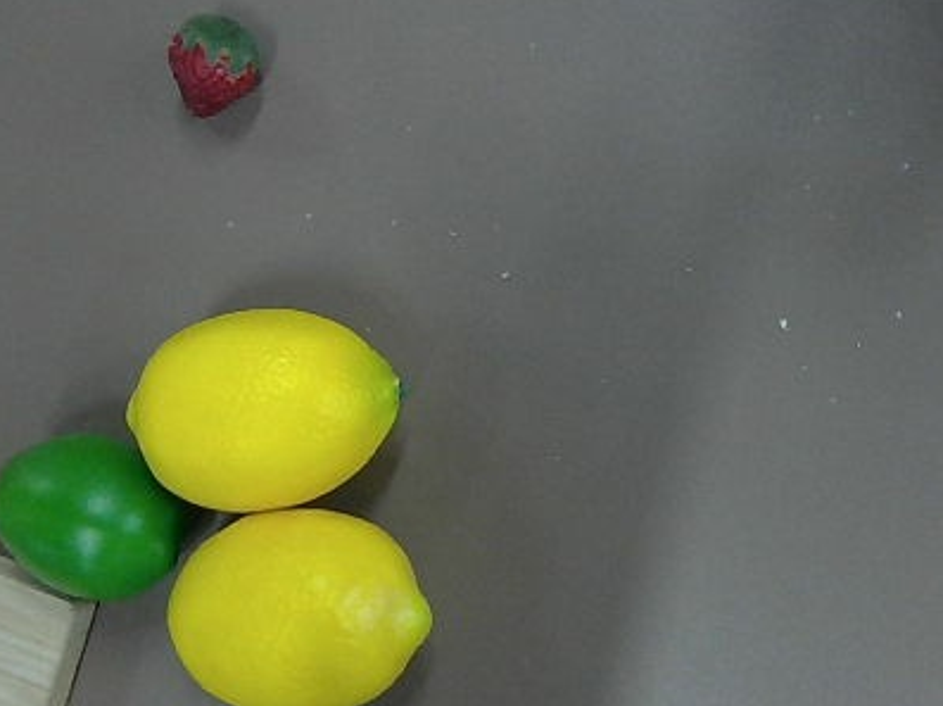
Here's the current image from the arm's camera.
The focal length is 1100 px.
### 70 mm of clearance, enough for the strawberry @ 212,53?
Yes.

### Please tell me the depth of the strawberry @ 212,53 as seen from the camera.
Its depth is about 38.6 cm.

